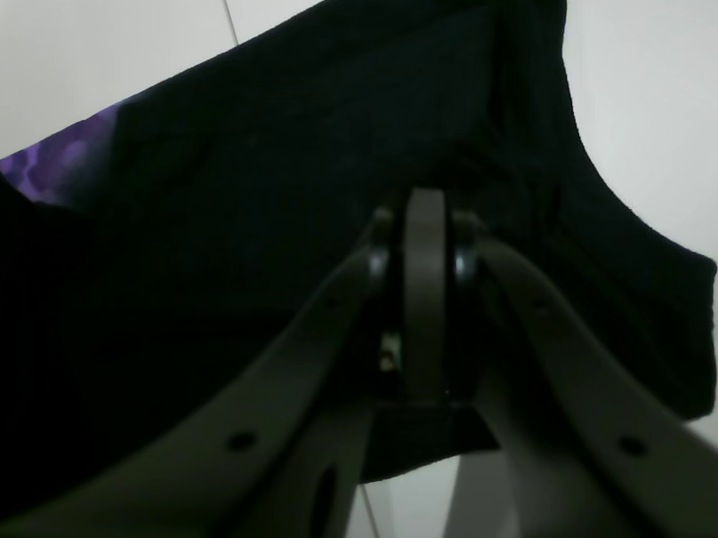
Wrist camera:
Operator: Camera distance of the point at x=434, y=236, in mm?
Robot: approx. 99 millimeters
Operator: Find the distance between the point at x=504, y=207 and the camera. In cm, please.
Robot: approx. 18.0 centimeters
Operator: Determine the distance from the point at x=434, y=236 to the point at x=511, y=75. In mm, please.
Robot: approx. 116 millimeters
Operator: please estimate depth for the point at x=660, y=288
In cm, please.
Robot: approx. 16.4 centimeters
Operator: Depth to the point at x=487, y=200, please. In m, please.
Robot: approx. 0.182 meters
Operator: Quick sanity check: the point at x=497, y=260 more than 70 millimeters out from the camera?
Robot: yes
